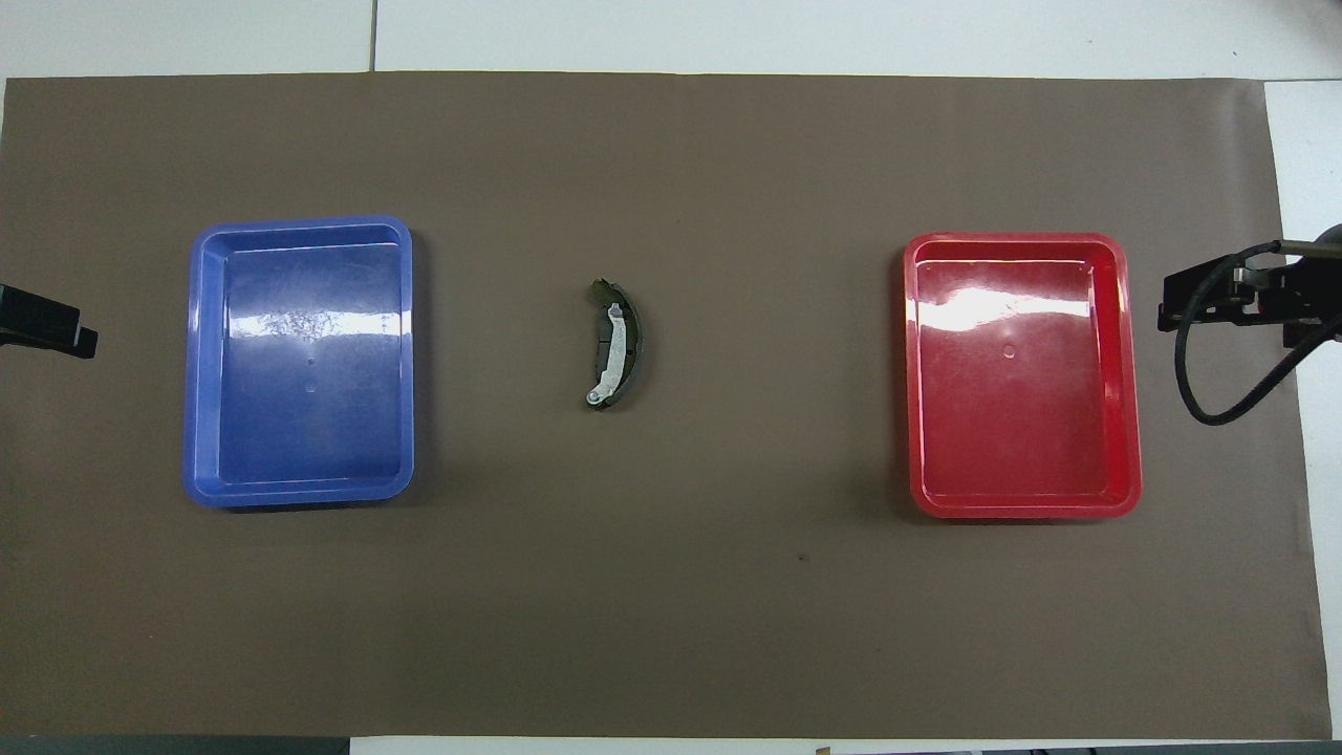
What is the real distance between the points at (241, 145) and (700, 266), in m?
0.590
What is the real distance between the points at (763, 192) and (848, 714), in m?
0.620
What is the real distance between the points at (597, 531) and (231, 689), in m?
0.448
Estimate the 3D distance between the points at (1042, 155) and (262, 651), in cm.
109.5
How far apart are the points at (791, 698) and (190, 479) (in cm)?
72.8
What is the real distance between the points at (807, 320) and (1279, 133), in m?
0.633
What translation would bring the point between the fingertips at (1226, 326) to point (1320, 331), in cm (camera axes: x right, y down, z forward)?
4.1, 0.6, -3.1
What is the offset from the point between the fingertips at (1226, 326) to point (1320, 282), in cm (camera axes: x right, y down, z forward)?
-4.2, -1.6, -12.3
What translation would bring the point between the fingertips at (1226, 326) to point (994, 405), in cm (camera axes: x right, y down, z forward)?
-2.7, 7.0, 32.0
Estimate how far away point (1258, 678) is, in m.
0.815
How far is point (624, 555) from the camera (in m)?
0.838
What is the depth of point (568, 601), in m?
0.829
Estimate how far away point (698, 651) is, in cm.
82.0
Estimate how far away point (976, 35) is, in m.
0.911
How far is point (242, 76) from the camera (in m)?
0.911
